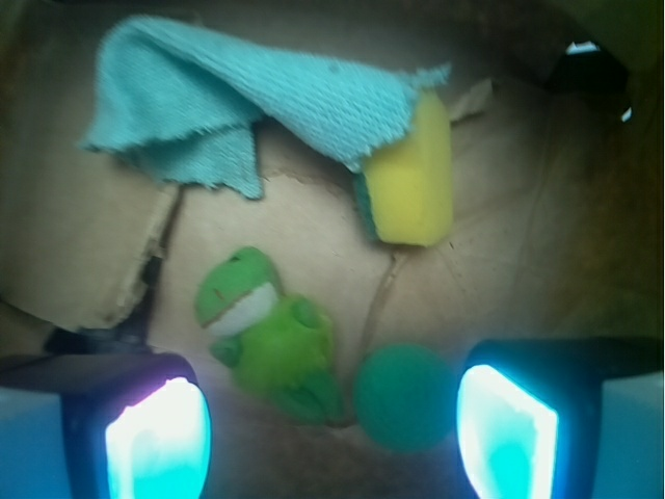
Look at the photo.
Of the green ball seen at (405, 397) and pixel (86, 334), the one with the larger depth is pixel (86, 334).
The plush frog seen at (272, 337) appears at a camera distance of 5 in.
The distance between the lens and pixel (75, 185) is 7 in.
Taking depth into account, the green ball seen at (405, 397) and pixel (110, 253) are 6 in apart.
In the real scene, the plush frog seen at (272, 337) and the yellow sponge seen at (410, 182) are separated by 3 in, point to point.
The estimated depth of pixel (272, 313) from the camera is 6 in.
